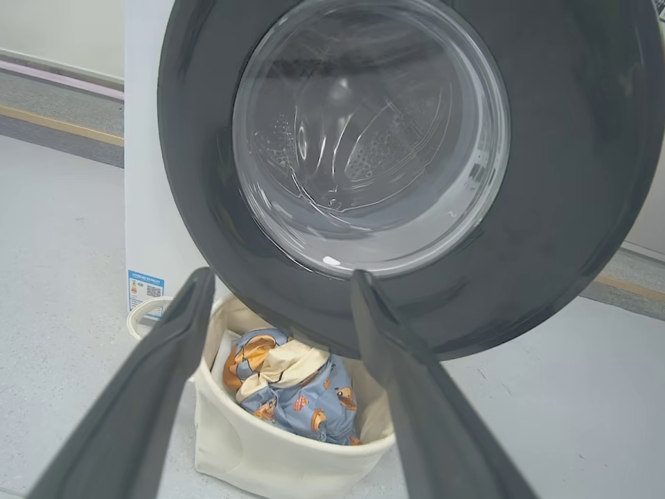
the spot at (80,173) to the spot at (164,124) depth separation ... 611mm.
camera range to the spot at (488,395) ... 825mm.
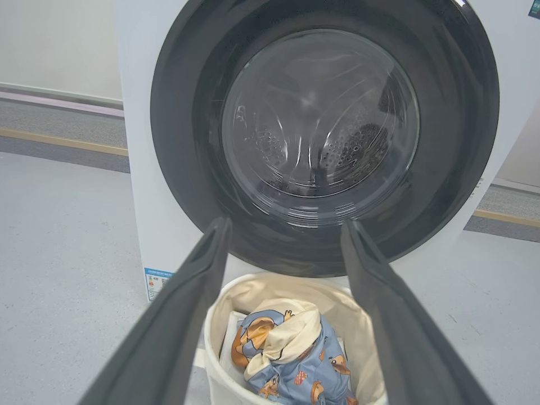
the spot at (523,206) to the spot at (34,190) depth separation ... 221mm.
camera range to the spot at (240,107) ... 426mm.
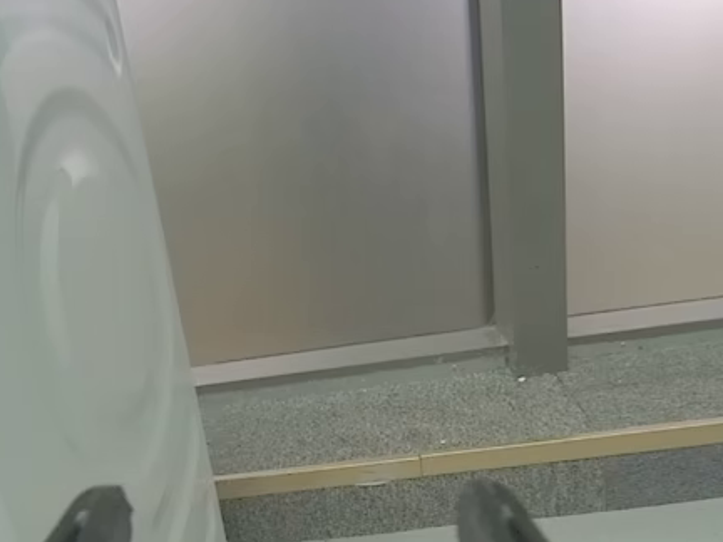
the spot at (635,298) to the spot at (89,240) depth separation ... 843mm.
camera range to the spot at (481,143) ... 1381mm.
